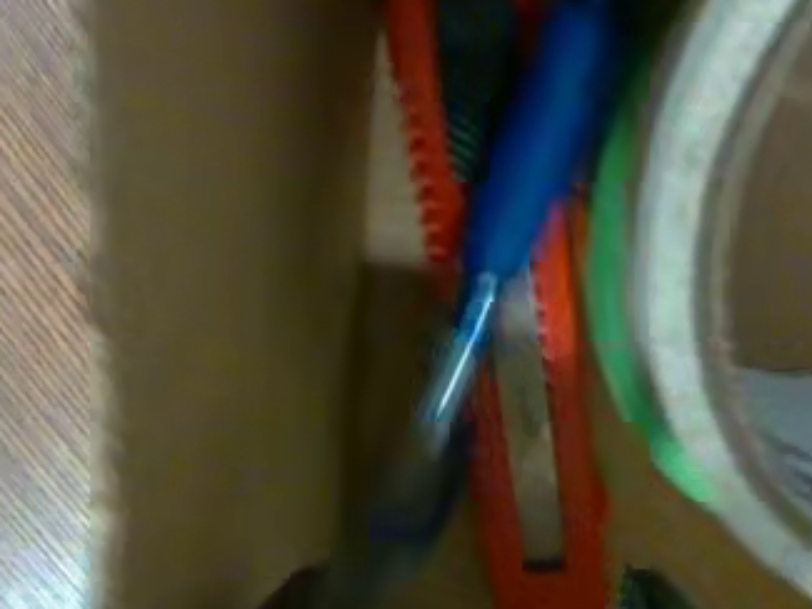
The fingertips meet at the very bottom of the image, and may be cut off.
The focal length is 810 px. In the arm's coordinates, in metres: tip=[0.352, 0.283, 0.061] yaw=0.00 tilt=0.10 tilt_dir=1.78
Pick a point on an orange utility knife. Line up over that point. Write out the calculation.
Orange utility knife: at (540, 462)
Spot straight below the gripper: (490, 388)
Offset right in the picture ~ 0.010 m
Offset up in the picture ~ -0.016 m
Picture right, in the arm's axes = (cos(yaw), sin(yaw)) = (cos(0.00), sin(0.00)) = (1.000, 0.000)
Picture up, in the arm's axes = (-sin(yaw), cos(yaw)) = (0.000, 1.000)
Move = offset right * picture right + offset up * picture up = 0.010 * (1.000, 0.000) + (-0.016) * (0.000, 1.000) = (0.010, -0.016) m
Target = tip + move = (0.352, 0.283) + (0.010, -0.016) = (0.362, 0.267) m
Length of the move = sqrt(0.010**2 + (-0.016)**2) = 0.019 m
Lined up already (within 0.02 m)? 0.019 < 0.02, so yes
